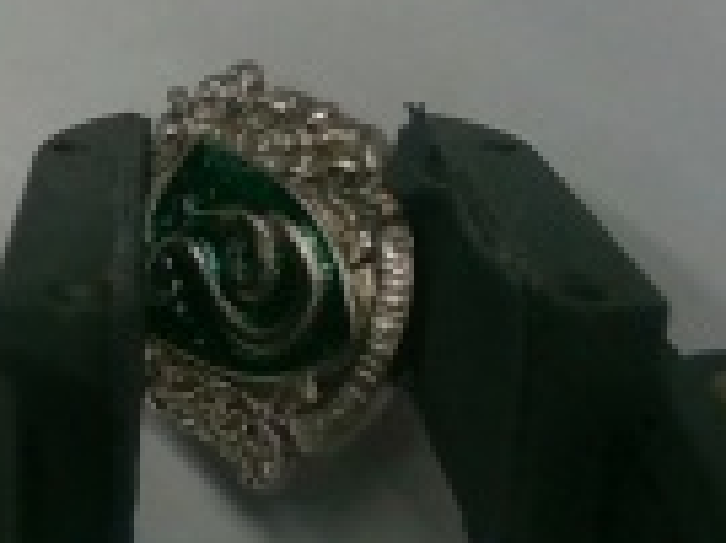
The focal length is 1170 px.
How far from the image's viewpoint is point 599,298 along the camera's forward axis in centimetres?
7.5

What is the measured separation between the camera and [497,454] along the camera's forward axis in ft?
0.251

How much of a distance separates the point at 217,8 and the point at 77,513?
0.068 m

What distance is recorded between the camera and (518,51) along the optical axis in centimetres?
12.2

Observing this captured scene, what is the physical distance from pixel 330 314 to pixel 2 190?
0.047 meters

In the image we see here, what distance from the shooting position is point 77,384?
70 mm

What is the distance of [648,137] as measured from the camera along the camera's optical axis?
0.120 m

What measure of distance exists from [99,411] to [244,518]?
1.69 inches

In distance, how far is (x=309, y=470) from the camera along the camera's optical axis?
10.9 centimetres

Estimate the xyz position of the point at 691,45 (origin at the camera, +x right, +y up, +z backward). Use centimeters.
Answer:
(3.2, 2.3, -12.2)

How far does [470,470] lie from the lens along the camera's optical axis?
0.264ft

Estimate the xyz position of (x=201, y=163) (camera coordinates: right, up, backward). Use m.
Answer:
(-0.013, 0.008, -0.091)

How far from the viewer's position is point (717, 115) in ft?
0.396

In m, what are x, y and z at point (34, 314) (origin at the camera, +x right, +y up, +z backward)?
(-0.020, -0.003, -0.070)

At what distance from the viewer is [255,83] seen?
94mm

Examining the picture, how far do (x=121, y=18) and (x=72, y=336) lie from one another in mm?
62

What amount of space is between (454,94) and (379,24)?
11 mm

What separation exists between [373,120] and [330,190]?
0.032 metres
